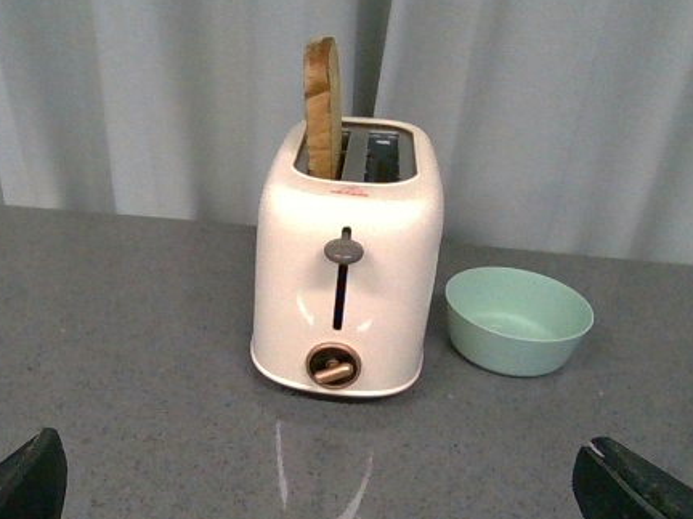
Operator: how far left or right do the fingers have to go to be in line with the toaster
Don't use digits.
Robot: Two inches to the right
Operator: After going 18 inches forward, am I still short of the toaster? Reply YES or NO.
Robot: NO
